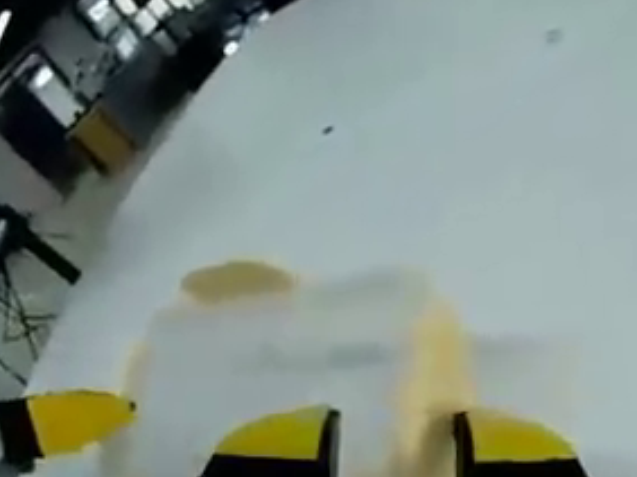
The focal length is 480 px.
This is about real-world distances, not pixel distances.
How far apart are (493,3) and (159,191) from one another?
512mm

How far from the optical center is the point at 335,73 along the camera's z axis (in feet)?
1.70

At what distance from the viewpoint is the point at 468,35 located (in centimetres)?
38.3

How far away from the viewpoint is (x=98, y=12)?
515.0cm

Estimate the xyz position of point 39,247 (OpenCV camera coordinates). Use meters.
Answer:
(-0.558, 0.027, 0.838)

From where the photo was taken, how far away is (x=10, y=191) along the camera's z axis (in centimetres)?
481.8

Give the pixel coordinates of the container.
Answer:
[290, 374]

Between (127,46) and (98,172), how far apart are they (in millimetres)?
1570

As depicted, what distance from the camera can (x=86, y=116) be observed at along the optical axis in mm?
4550

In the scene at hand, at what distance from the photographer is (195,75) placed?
490.4cm

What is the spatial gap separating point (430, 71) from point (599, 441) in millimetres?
328

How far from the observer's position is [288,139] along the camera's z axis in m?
0.48

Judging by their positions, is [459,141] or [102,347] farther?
[102,347]

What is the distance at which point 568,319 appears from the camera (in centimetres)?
17.9

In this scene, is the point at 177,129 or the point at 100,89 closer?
the point at 177,129

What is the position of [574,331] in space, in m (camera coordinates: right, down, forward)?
(0.103, 0.040, 0.173)

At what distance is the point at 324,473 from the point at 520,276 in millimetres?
158

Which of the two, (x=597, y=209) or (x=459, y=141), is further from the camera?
(x=459, y=141)
